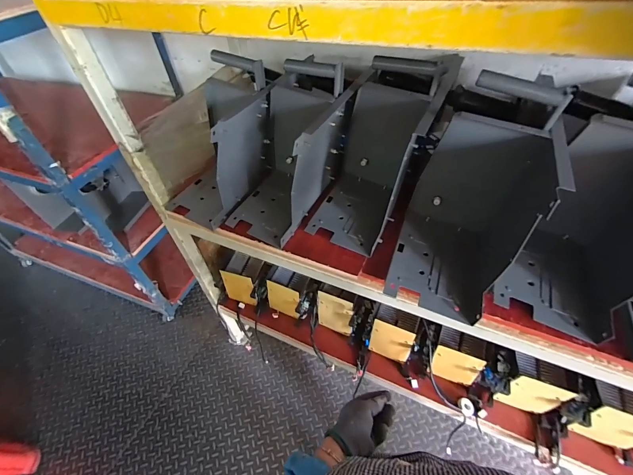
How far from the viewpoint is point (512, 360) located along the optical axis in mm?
856

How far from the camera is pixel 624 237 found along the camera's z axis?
60.4cm

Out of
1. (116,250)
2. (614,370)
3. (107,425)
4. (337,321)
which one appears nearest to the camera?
(614,370)

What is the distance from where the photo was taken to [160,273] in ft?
5.772

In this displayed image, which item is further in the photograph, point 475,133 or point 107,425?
point 107,425

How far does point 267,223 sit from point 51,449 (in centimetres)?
161.9

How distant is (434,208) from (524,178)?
0.175m

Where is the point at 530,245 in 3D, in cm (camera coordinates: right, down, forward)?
(43.8, 1.6, 64.6)

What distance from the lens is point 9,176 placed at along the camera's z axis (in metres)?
1.037

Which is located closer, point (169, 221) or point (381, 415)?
point (381, 415)

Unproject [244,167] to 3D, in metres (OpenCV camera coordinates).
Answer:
(-0.185, -0.178, 0.774)

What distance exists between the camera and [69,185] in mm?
979

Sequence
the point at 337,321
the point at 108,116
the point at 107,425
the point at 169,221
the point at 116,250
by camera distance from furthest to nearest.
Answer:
the point at 107,425 → the point at 116,250 → the point at 337,321 → the point at 169,221 → the point at 108,116

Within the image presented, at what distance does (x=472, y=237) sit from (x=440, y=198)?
113 mm

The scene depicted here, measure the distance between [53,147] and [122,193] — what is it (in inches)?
15.91

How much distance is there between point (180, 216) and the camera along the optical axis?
0.800 meters

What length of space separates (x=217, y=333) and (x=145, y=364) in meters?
0.381

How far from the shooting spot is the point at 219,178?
692mm

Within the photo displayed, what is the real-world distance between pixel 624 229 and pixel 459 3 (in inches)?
23.25

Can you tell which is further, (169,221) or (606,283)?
(169,221)

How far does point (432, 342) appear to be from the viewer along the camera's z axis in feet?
3.006

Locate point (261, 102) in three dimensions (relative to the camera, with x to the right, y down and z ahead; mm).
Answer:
(-134, -325, 735)

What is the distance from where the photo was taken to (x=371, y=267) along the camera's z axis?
0.660 metres
